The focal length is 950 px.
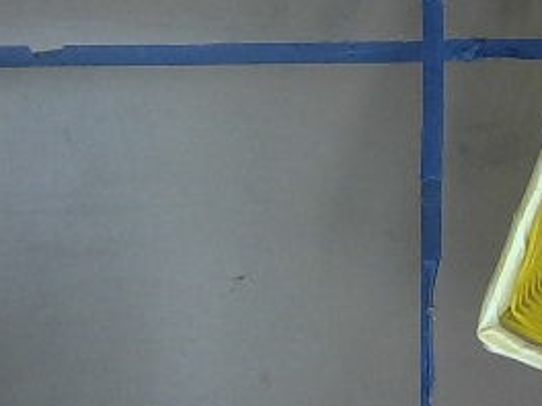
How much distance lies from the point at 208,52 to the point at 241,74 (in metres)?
0.019

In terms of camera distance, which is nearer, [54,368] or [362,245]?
[362,245]

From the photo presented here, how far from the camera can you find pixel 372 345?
47.5cm

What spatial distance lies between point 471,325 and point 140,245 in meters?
0.165

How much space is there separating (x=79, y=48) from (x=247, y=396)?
0.189 meters

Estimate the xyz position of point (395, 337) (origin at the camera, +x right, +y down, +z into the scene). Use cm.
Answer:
(6.1, 6.6, 47.3)

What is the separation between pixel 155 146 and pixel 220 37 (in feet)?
0.201

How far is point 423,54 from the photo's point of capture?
0.441m

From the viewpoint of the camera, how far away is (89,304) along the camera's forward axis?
487mm

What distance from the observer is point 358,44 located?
1.453 feet

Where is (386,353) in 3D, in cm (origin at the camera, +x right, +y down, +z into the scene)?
(5.7, 7.4, 47.6)

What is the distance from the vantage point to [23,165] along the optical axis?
1.556 ft

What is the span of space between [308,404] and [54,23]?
0.223 metres

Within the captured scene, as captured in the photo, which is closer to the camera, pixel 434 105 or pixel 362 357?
pixel 434 105

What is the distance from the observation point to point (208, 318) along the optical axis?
0.482m

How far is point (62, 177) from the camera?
18.64 inches

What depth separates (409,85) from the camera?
44.4cm

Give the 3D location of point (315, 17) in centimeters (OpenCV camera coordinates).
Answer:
(2.0, -8.7, 44.2)

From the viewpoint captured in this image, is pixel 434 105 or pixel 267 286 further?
pixel 267 286

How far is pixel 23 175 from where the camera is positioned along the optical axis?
475 millimetres

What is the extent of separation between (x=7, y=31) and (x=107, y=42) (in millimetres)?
48
